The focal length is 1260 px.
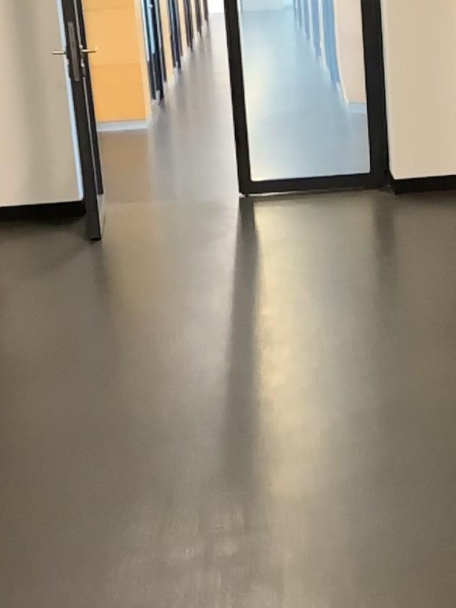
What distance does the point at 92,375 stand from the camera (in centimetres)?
482

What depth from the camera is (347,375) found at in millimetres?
4601

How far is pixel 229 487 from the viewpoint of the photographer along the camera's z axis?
3.76 metres

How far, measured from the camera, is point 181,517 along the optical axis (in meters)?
3.60
